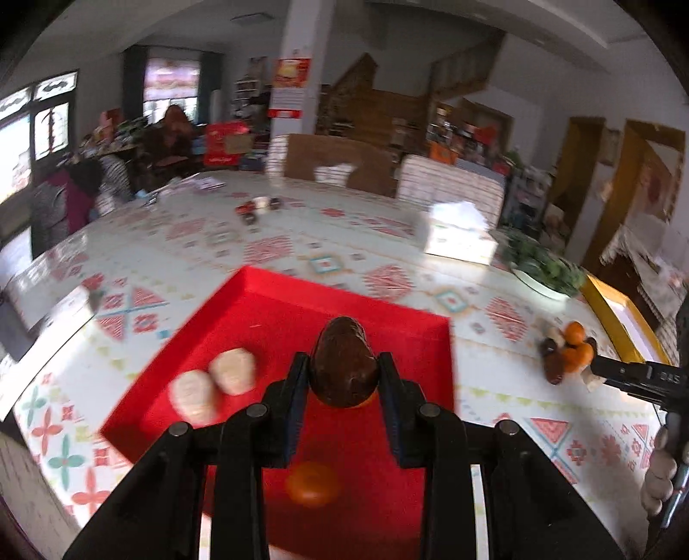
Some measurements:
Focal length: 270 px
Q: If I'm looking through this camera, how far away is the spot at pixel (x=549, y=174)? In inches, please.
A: 107.7 in.
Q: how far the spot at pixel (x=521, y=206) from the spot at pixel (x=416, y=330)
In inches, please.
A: 161.7 in.
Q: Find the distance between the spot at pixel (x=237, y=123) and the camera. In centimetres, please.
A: 218.9 cm.
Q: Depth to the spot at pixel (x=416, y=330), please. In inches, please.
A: 10.7 in.
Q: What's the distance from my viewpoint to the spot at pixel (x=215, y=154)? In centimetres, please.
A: 227.7 cm.
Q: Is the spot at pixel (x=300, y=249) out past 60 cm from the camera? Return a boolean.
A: False
